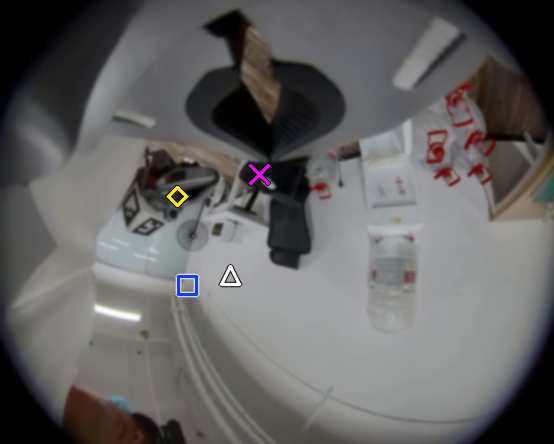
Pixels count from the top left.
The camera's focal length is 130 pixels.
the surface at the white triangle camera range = 1.95 metres
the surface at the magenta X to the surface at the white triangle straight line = 1.63 metres
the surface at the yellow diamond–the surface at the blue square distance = 4.28 metres
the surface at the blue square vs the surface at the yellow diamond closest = The surface at the yellow diamond
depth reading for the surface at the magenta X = 1.08 metres
